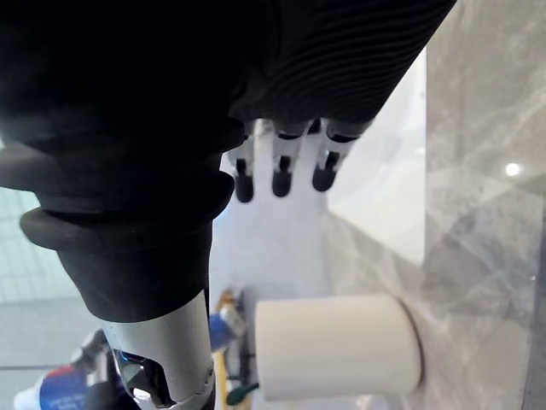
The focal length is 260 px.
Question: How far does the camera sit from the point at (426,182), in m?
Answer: 0.174 m

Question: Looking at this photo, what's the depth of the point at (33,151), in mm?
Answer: 46 mm

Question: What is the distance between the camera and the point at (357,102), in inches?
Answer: 3.0 in

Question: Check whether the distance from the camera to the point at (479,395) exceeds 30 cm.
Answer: no

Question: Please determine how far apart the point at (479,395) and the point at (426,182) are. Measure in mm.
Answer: 126 mm

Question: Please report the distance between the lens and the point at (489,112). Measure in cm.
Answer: 11.9 cm

